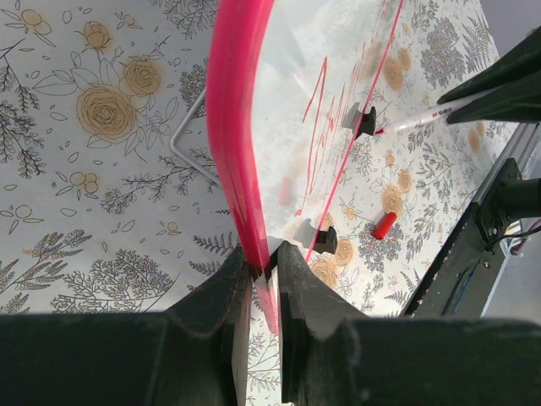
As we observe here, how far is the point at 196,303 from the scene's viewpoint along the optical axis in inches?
3.25

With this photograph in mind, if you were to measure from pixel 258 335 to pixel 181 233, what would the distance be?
11.0cm

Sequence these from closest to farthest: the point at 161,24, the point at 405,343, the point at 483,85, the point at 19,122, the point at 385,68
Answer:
the point at 405,343
the point at 19,122
the point at 483,85
the point at 161,24
the point at 385,68

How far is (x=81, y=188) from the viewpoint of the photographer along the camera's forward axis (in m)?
0.24

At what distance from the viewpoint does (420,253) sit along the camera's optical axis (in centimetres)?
46.4

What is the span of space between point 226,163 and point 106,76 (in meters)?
0.23

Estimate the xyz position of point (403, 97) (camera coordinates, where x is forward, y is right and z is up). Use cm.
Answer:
(48.2, 17.8, 14.0)

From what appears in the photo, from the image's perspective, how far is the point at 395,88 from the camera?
0.47m

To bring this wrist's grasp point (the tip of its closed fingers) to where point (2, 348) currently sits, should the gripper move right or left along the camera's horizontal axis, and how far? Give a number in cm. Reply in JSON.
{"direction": "left", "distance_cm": 2.3}

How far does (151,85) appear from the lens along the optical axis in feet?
0.91

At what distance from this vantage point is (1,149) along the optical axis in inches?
8.55

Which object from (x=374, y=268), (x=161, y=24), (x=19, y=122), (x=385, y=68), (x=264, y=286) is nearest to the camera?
(x=264, y=286)

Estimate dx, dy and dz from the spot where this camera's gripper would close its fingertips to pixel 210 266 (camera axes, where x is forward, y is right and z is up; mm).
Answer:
(139, -47, -30)

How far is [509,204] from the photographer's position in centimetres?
58.6

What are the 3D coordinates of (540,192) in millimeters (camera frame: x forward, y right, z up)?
(553, 418, 16)

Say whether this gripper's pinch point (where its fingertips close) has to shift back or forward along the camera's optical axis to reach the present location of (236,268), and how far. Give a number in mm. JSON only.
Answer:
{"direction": "back", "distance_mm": 41}

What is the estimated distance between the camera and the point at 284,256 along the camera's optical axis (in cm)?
12.2

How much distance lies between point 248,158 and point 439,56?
0.59 metres

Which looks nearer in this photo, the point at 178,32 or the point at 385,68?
the point at 178,32

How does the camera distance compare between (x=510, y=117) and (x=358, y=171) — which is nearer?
(x=510, y=117)

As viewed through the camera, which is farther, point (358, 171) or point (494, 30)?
point (494, 30)

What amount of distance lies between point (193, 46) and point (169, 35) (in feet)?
0.07

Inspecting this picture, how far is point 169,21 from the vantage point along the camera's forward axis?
0.29 m

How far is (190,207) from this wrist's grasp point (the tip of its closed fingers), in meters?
0.15

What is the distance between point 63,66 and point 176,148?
91mm

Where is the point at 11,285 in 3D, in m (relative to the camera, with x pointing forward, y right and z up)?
(0.212, -0.152, -0.048)

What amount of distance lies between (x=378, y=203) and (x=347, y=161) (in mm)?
66
